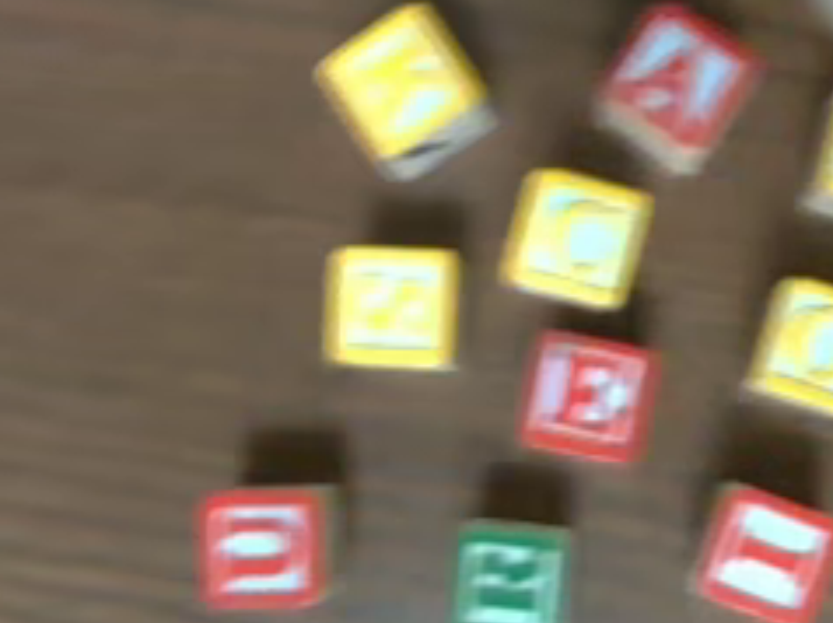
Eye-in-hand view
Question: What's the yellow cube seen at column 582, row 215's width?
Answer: 3.2 cm

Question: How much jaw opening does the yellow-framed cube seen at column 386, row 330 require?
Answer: 3.4 cm

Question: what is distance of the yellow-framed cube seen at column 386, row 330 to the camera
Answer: 29.5 cm

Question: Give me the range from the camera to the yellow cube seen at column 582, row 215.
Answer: 29.2 cm

